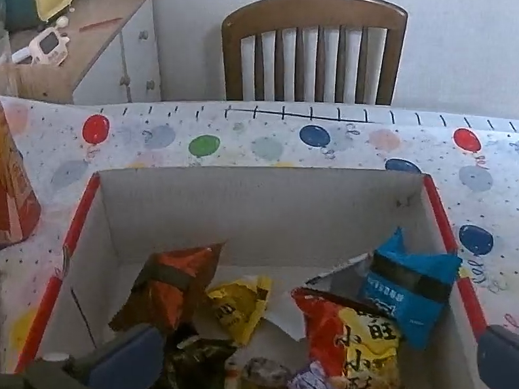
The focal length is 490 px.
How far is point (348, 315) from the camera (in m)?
0.32
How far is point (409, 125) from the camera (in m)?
0.65
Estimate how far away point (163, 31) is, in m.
1.16
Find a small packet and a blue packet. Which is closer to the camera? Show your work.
Small packet: pixel (240, 302), depth ~ 36.4 cm
Blue packet: pixel (411, 288), depth ~ 31.9 cm
Comparison: 31.9 < 36.4
Closer: blue packet
